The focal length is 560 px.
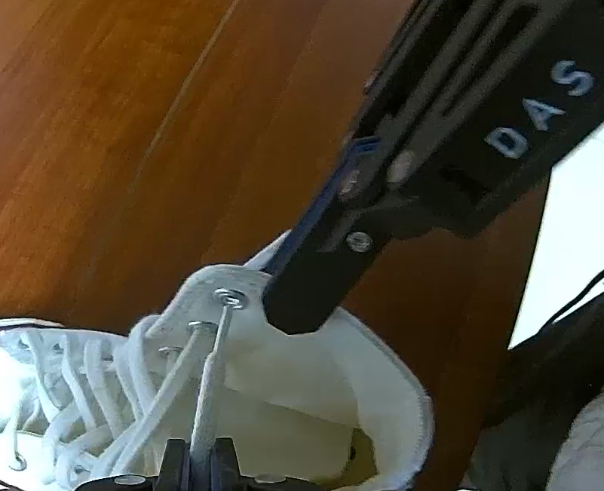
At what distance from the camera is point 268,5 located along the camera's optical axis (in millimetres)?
357

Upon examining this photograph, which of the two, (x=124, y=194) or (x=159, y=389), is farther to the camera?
(x=124, y=194)

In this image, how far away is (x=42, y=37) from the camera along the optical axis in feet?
1.14

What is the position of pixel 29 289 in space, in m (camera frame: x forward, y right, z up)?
(0.284, -0.148, -0.022)

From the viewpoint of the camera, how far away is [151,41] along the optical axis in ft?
1.13

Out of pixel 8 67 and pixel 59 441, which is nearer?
pixel 59 441

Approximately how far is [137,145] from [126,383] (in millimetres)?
166

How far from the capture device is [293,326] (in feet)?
0.52

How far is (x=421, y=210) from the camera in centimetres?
10.5

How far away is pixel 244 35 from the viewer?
0.35 metres

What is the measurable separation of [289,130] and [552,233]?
99.6 cm

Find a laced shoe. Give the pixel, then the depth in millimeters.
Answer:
[37, 392], 211 millimeters

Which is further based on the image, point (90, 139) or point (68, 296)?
point (90, 139)

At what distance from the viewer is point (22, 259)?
290mm

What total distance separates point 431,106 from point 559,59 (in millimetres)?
34

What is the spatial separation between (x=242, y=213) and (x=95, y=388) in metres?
0.14

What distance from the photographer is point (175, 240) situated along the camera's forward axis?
0.974 feet

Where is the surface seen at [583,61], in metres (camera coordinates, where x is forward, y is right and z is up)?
(0.073, 0.042, 0.028)
